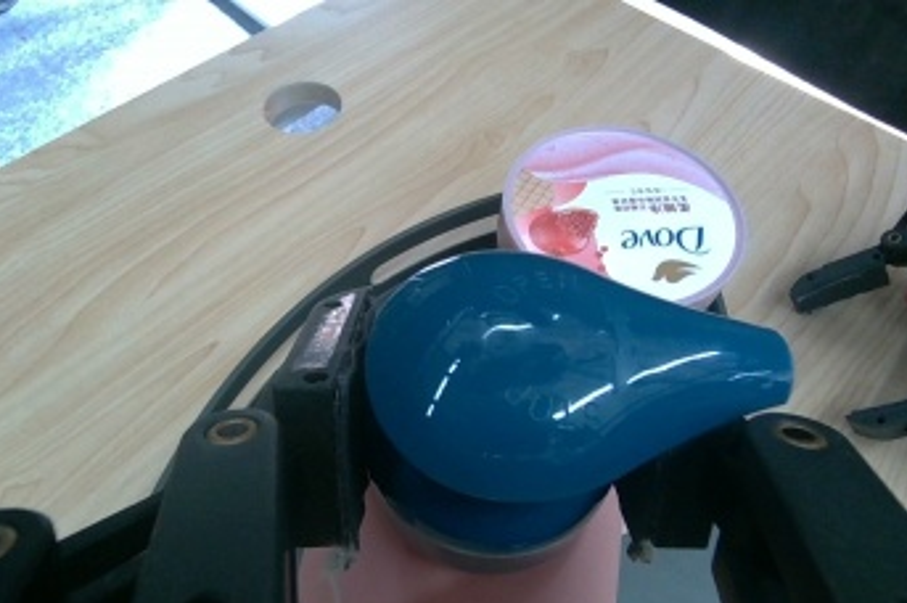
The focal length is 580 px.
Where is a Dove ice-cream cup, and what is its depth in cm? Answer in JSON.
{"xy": [625, 215], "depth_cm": 22.6}
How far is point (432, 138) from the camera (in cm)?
35.3
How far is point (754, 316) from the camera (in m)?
0.29
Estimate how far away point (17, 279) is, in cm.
29.5
